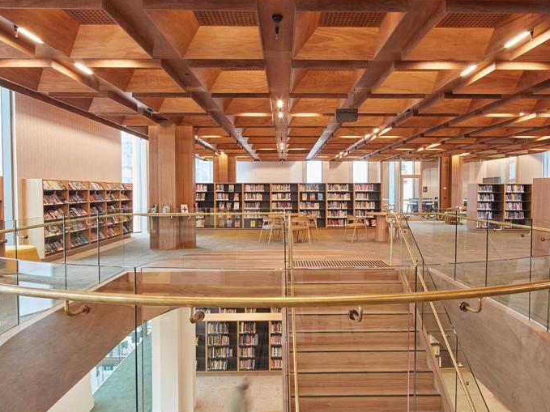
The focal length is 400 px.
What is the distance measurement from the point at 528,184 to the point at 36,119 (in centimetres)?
1545

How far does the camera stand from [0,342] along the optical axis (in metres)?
3.20

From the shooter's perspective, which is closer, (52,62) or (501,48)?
(501,48)

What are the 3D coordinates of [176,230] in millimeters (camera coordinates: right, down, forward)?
(-1916, 478, 7819)

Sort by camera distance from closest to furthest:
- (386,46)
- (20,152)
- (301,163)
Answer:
(386,46) < (20,152) < (301,163)

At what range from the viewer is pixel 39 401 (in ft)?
10.8

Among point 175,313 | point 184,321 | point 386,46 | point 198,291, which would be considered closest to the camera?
point 184,321

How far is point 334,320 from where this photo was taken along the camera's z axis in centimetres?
352

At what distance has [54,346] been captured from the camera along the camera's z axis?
3.75m

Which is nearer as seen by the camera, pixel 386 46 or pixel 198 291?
pixel 386 46

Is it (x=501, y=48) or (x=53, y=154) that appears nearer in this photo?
(x=501, y=48)

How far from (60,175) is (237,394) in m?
9.17

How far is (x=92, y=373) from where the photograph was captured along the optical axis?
17.2 ft

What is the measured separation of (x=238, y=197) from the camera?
14.3m

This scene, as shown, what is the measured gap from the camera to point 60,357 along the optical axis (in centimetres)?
389

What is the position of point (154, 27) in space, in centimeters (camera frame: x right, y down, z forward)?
(-121, -180, 409)

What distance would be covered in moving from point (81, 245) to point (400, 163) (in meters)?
13.7

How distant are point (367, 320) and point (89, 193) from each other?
8176 millimetres

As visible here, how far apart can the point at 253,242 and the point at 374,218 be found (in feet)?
24.2

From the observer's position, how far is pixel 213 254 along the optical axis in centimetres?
762

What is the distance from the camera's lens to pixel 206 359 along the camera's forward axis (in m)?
7.78

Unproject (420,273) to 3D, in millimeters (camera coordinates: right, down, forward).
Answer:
(1346, 621, 3594)

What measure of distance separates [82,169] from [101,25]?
22.9 feet
